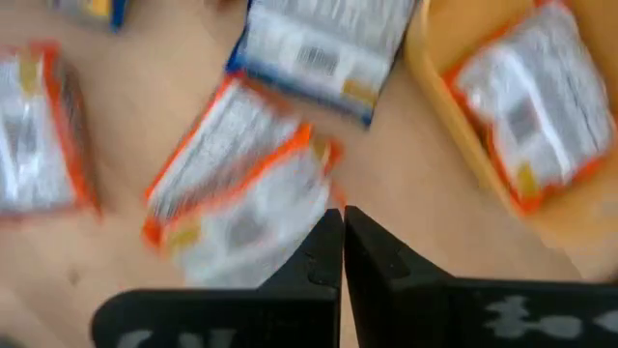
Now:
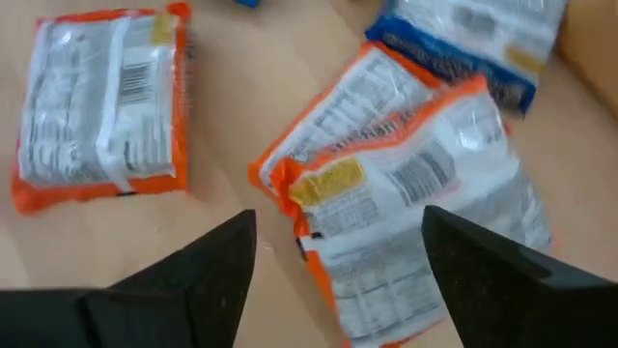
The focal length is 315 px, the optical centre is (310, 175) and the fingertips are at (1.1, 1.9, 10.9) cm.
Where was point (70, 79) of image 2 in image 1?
out of view
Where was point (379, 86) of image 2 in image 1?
[235, 125]
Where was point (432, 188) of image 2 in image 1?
[250, 237]
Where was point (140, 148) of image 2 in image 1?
[45, 187]
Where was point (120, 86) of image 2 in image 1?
[9, 138]
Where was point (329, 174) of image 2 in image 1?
[181, 233]
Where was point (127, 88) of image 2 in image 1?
[16, 140]
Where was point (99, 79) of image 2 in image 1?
out of view
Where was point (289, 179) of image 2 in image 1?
[155, 236]
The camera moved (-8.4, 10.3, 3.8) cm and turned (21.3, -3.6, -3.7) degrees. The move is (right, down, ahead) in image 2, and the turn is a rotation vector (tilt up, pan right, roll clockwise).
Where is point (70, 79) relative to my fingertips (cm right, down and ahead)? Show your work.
In image 1: out of view, so can't triangulate
Estimated depth ≈ 20.3 cm
Right of the camera ≈ -15.7 cm
Down from the camera ≈ -6.2 cm
Offset = (right, down, depth) − fingertips = (-15.7, -6.2, 20.3) − (1.1, 1.9, 10.9) = (-16.8, -8.1, 9.4) cm
Would the fingertips close on that exact spot? no
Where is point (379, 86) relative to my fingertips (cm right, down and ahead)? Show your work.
In image 1: (235, 125)
Lens distortion: small
With the camera's turn undone = (235, 125) rotated by (-21.3, 3.6, 3.7) degrees = (255, 239)
Parallax in y = 239 − 86 = 153 px
Pixels from centre = 239 − 175 = 64 px
Depth = (focal length × move down − pixels from centre × move ahead) ÷ parallax = (315 × 10.3 − 64 × 3.8) ÷ 153 = (3244.5 − 243.2) ÷ 153 = 3001.3 ÷ 153 = 19.6 cm
Right of the camera = (x − centre x) × depth ÷ focal length = (379 − 310) × 19.6 ÷ 315 = 4.3 cm
Down from the camera = (y − centre y) × depth ÷ focal length = (86 − 175) × 19.6 ÷ 315 = -5.5 cm
Offset = (right, down, depth) − fingertips = (4.3, -5.5, 19.6) − (1.1, 1.9, 10.9) = (3.2, -7.4, 8.7) cm
Would the fingertips close on that exact spot? no
